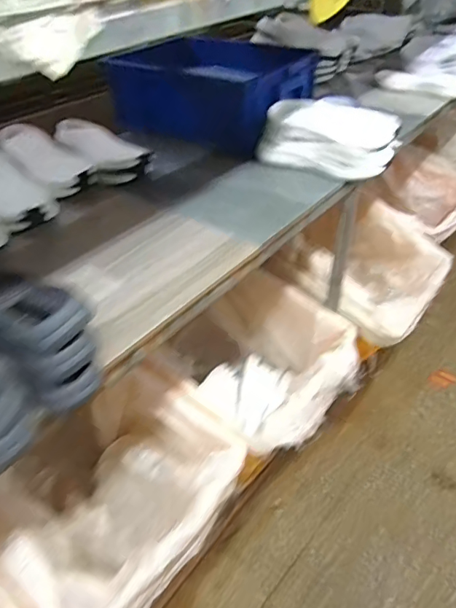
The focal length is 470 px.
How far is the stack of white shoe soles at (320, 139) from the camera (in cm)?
101.5
